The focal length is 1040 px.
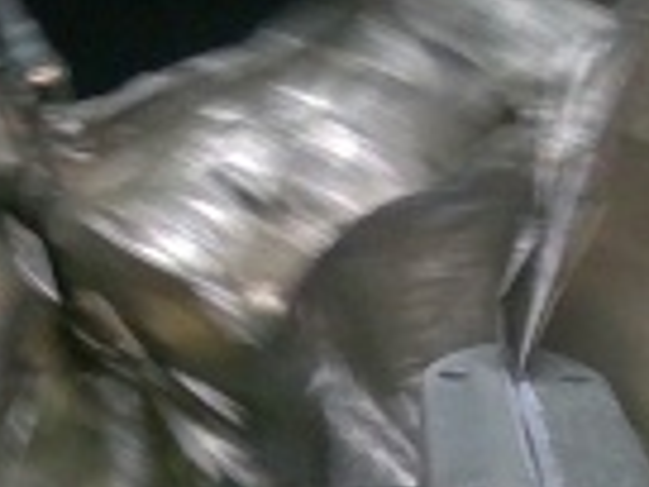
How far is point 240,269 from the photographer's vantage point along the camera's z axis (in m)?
0.167

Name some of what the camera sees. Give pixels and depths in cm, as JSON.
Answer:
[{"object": "bag", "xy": [178, 260], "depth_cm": 16.9}]

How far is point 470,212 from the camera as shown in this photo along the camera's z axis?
16.5 centimetres

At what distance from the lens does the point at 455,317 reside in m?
0.158

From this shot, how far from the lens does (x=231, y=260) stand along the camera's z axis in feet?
0.552

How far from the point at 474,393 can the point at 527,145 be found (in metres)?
0.075

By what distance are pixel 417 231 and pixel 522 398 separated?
0.216 ft

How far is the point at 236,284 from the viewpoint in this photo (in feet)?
0.544

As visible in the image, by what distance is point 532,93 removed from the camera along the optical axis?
173 millimetres

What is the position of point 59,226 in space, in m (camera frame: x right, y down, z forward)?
(-0.044, -0.002, 0.179)

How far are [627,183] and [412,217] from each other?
0.034 m

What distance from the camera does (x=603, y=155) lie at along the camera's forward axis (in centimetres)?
16.3

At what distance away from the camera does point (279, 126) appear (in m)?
0.183

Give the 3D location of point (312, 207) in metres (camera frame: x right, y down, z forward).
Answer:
(-0.002, -0.005, 0.171)
